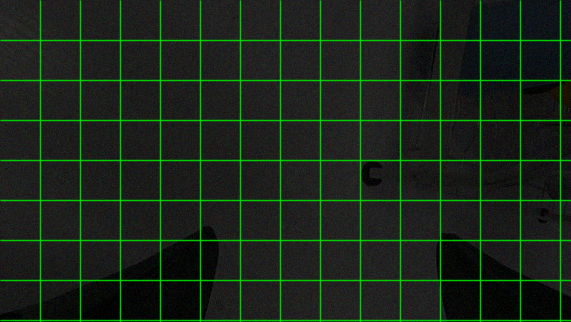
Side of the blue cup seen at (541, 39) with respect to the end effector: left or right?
right
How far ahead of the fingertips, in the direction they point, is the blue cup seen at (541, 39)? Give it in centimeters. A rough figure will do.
22 cm
